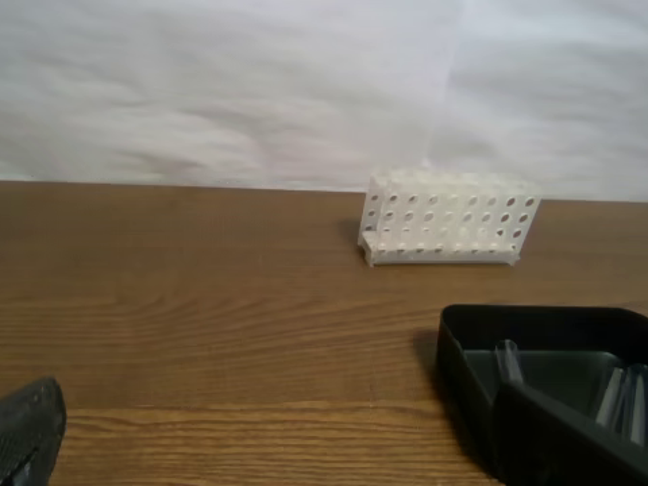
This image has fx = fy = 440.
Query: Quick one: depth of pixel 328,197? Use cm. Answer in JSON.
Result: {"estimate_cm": 63.2}
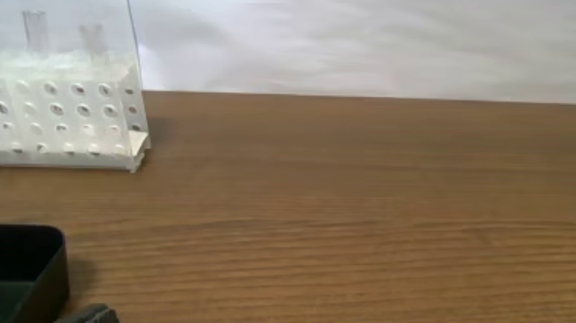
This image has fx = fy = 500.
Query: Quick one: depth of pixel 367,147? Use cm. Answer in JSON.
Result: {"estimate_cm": 51.3}
